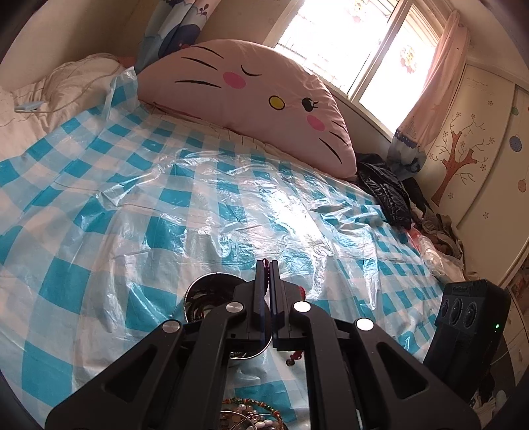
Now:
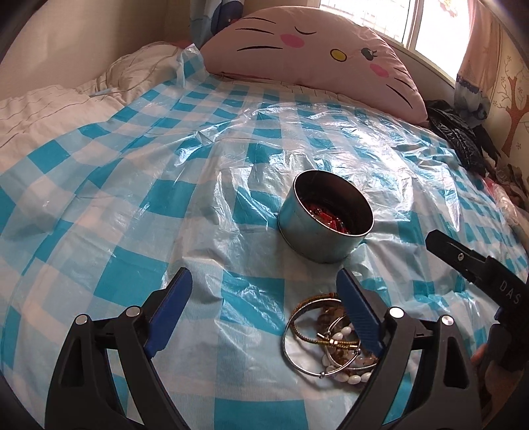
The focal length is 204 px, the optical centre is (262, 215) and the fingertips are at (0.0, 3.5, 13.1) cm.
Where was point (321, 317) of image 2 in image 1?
[220, 421]
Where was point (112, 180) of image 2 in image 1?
[14, 255]
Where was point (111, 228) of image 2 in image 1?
[17, 319]
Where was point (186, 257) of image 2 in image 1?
[86, 366]
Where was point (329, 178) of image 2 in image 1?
[227, 279]
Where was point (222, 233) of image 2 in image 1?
[115, 342]
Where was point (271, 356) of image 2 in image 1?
out of view
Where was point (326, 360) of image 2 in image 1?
out of view
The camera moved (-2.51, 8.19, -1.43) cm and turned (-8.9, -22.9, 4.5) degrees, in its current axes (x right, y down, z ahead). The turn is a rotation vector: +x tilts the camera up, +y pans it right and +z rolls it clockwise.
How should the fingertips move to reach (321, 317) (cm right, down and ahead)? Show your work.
Match in image 1: (220, 421)
Lens distortion: too large to triangulate
Estimated depth ≈ 15.5 cm
Right of the camera ≈ 5.1 cm
Down from the camera ≈ 8.8 cm
Offset = (right, down, depth) - fingertips = (5.1, 8.8, 15.5) - (0.0, 3.5, 13.1) = (5.1, 5.3, 2.4) cm
If I closed now, would that point be between the fingertips? no
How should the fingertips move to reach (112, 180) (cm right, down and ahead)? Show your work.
Match in image 1: (14, 255)
Lens distortion: too large to triangulate
Estimated depth ≈ 19.1 cm
Right of the camera ≈ -17.7 cm
Down from the camera ≈ -4.1 cm
Offset = (right, down, depth) - fingertips = (-17.7, -4.1, 19.1) - (0.0, 3.5, 13.1) = (-17.7, -7.6, 6.0) cm
If I closed now, would that point be between the fingertips? no
